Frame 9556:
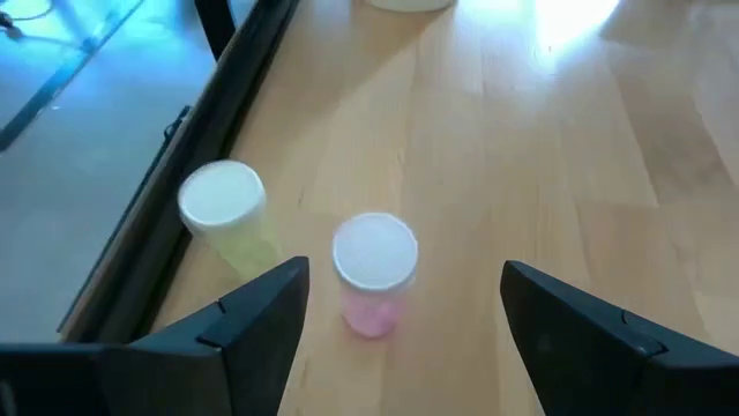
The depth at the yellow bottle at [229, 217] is 4.8 inches.
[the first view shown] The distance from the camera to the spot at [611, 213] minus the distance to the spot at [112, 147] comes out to -44.2 inches.
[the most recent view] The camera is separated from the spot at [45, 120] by 55.0 inches.
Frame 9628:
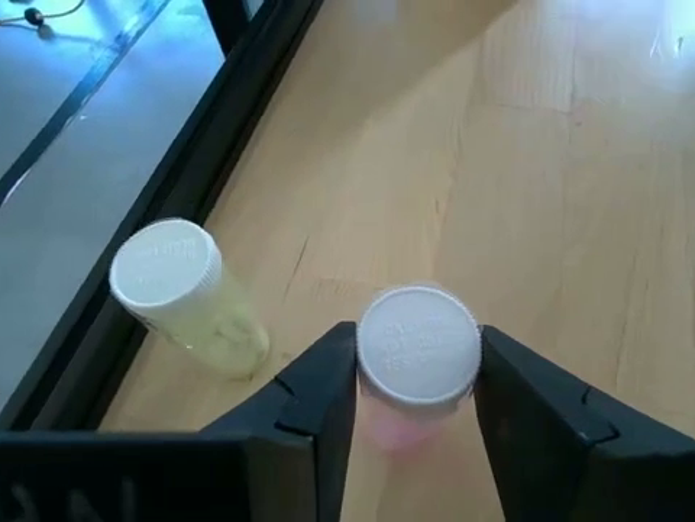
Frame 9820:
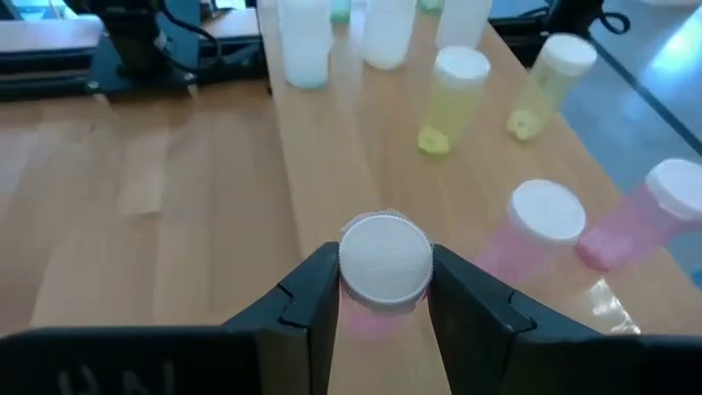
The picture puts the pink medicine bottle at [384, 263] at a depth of 3.8 inches.
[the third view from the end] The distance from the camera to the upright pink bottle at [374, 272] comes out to 4.4 inches.
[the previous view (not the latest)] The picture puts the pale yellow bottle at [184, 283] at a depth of 4.6 inches.
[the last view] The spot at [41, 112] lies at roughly 16.6 inches from the camera.
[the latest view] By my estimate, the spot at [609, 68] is 76.9 inches from the camera.
